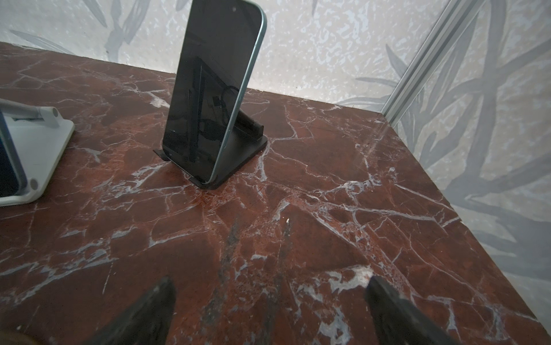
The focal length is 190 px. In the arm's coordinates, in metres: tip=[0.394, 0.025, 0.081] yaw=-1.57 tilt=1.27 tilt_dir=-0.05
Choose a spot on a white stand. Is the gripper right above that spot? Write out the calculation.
White stand: at (41, 138)
Spot straight below the gripper: (250, 321)
Gap right in the image ≈ -0.230 m
Gap up in the image ≈ 0.139 m
Image right, in the arm's axes = (cos(yaw), sin(yaw)) = (cos(-1.57), sin(-1.57)) = (0.001, -1.000)
Image up, in the arm's axes = (-sin(yaw), cos(yaw)) = (1.000, 0.001)
Move = gap right × image right + gap up × image up = -0.230 × (0.001, -1.000) + 0.139 × (1.000, 0.001) = (0.139, 0.230) m
New position = tip + move = (0.394, 0.025) + (0.139, 0.230) = (0.533, 0.255) m
Length of the move = √(0.139² + 0.230²) = 0.269 m
Lined up (within 0.02 m)? 0.269 ≥ 0.02, so no
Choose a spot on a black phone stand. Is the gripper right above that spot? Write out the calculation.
Black phone stand: at (247, 140)
Spot straight below the gripper: (250, 321)
Gap right in the image ≈ -0.017 m
Gap up in the image ≈ 0.190 m
Image right, in the arm's axes = (cos(yaw), sin(yaw)) = (cos(-1.57), sin(-1.57)) = (0.001, -1.000)
Image up, in the arm's axes = (-sin(yaw), cos(yaw)) = (1.000, 0.001)
Move = gap right × image right + gap up × image up = -0.017 × (0.001, -1.000) + 0.190 × (1.000, 0.001) = (0.190, 0.017) m
New position = tip + move = (0.394, 0.025) + (0.190, 0.017) = (0.584, 0.042) m
Length of the move = √(0.190² + 0.017²) = 0.191 m
Lined up (within 0.02 m)? 0.191 ≥ 0.02, so no
